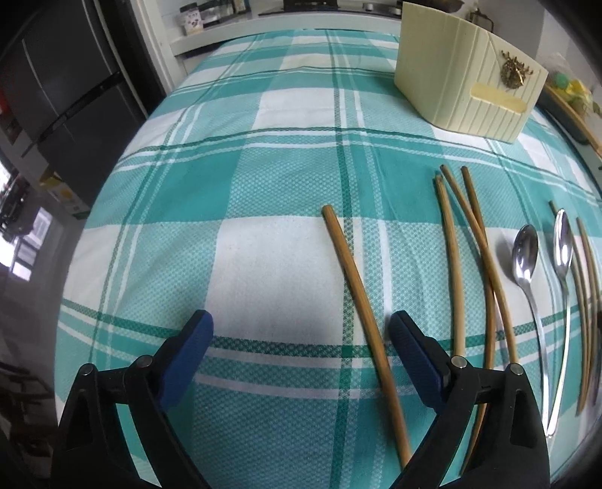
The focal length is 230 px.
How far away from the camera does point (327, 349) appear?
0.359ft

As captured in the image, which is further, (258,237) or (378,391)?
(258,237)

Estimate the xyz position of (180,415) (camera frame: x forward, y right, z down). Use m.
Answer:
(0.094, -0.067, 0.095)

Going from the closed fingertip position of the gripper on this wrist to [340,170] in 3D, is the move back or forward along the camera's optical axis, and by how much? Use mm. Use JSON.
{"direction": "forward", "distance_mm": 29}

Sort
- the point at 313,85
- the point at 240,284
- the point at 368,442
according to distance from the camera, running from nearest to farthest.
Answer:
the point at 368,442 → the point at 240,284 → the point at 313,85

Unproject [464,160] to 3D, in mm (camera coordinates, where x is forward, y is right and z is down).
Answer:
(161, 151, -81)

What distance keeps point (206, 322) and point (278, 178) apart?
0.356 feet

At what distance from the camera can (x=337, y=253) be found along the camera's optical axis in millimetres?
132

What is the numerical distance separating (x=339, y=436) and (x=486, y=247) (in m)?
0.142

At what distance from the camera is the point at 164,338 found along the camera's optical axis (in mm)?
115

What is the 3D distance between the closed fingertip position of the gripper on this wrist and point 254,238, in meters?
0.050

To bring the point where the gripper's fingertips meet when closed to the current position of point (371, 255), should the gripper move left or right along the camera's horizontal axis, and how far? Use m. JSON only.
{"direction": "right", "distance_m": 0.042}

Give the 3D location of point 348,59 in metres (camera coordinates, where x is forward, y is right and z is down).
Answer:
(0.274, 0.079, -0.302)

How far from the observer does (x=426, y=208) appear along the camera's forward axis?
0.141 meters

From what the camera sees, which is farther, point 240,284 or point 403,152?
point 403,152

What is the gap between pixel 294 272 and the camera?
0.129 m

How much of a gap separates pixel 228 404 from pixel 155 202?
159 mm

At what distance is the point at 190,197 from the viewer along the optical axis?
6.33 inches

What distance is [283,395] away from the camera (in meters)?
0.100

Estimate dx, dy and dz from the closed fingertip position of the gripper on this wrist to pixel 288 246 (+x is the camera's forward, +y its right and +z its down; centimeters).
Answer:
(0.5, -0.6, -3.6)

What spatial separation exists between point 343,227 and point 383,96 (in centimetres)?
18.9

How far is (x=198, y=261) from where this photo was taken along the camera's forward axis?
13.6 cm

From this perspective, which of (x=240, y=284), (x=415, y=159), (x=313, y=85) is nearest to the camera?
(x=240, y=284)

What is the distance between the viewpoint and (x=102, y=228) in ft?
0.518

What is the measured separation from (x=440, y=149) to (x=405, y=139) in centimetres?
3.6

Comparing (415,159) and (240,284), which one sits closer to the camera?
(240,284)

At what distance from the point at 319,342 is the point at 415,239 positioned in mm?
84
